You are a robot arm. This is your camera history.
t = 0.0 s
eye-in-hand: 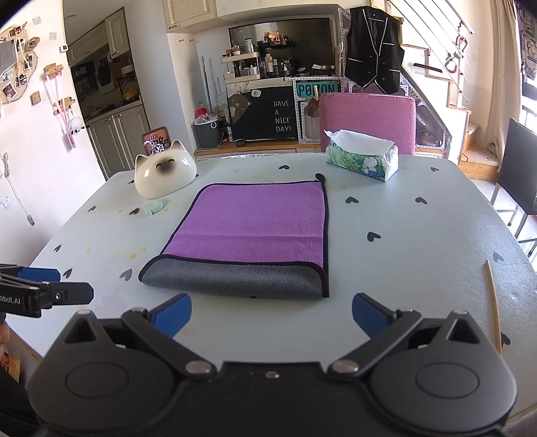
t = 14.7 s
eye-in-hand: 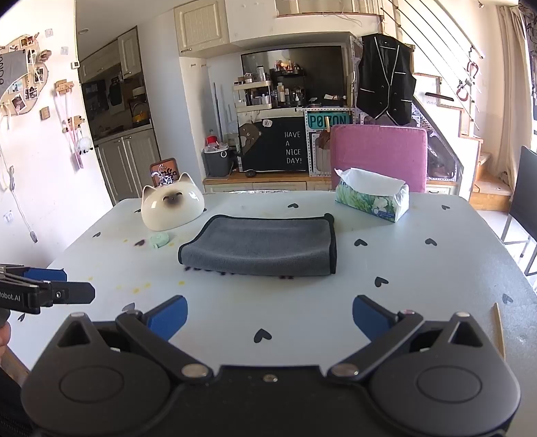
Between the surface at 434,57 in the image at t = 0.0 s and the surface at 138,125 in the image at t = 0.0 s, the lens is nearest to the surface at 434,57 in the image at t = 0.0 s.
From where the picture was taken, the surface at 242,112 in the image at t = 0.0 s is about 2.0 meters away.
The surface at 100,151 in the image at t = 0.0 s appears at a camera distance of 2.3 meters.
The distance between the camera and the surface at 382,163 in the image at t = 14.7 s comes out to 1.7 meters.
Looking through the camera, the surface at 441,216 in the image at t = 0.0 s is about 0.4 meters away.
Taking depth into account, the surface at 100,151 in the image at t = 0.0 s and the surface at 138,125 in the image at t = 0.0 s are 0.7 meters apart.
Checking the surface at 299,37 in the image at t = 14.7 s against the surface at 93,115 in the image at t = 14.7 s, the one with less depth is the surface at 299,37 in the image at t = 14.7 s.
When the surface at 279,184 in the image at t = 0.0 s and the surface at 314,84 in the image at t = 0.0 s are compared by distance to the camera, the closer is the surface at 279,184 in the image at t = 0.0 s.
